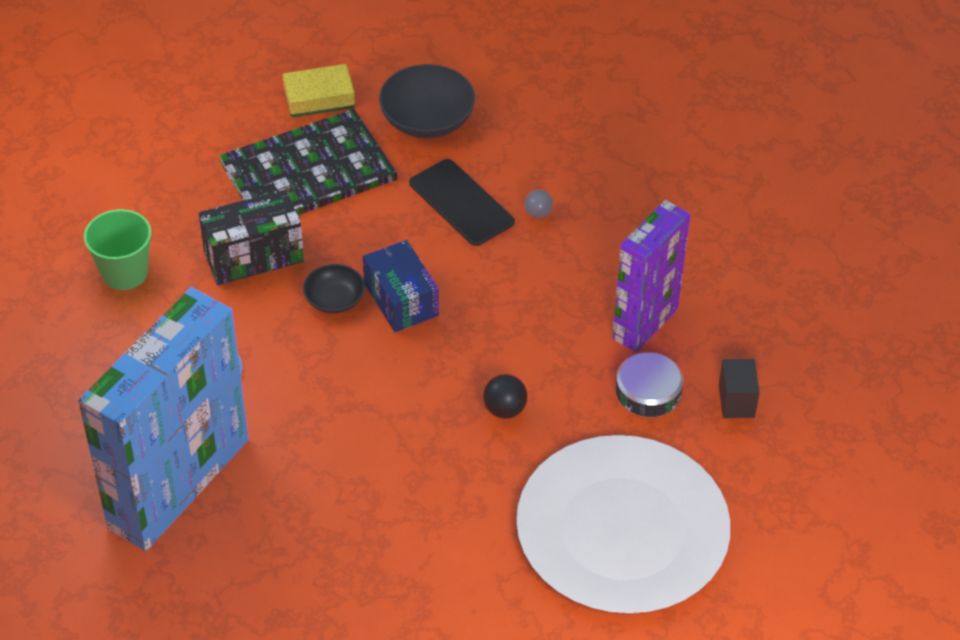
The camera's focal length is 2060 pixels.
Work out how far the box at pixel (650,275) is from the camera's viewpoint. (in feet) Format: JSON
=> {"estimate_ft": 8.5}
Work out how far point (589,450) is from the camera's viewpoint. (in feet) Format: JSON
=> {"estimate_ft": 8.5}
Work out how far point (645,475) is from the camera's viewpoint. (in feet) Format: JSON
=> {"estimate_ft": 8.4}
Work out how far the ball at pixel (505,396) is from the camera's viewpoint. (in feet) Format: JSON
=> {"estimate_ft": 8.5}
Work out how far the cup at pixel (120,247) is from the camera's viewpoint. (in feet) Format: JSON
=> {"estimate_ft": 9.1}
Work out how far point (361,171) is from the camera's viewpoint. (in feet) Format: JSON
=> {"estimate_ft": 9.5}
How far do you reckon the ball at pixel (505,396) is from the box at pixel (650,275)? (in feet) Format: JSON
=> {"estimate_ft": 0.8}
